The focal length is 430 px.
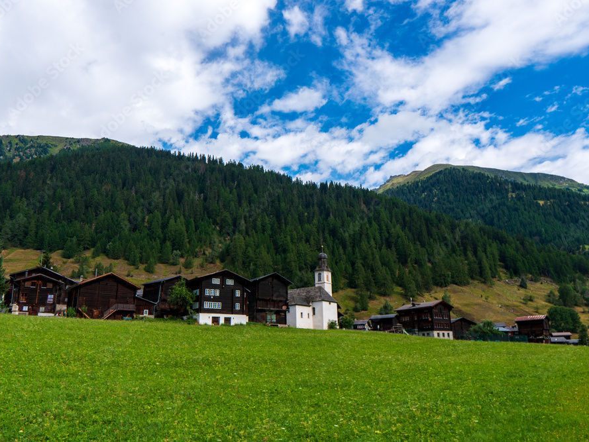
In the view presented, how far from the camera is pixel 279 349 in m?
39.6

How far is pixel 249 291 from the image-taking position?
77.0 m

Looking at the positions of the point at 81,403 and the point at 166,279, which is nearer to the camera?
the point at 81,403

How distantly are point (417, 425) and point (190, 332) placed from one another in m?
32.5

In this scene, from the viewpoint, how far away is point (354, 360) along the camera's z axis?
3629 centimetres

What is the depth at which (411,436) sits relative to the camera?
59.4 ft

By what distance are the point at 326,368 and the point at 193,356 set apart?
10.1 m

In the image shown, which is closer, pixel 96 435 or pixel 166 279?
pixel 96 435

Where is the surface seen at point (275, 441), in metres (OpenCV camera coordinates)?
(-0.76, 9.07, 17.68)

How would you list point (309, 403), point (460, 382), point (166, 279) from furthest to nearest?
point (166, 279) → point (460, 382) → point (309, 403)

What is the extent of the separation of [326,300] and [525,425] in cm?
6079

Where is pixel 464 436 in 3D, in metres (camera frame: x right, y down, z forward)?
(7.11, 9.01, 17.80)

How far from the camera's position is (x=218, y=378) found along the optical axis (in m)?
26.9

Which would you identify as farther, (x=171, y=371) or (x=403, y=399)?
(x=171, y=371)

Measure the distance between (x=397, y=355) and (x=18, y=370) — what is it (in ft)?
99.0

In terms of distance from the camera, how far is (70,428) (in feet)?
58.2

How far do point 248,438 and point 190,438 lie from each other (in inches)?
93.2

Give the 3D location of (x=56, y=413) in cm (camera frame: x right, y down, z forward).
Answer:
(-1038, 841, 1903)

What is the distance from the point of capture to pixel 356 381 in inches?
1107

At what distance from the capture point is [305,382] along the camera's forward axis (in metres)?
27.4

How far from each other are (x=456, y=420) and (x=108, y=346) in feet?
83.7

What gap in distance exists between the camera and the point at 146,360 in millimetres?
30229

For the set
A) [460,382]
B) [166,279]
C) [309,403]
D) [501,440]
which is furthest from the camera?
[166,279]
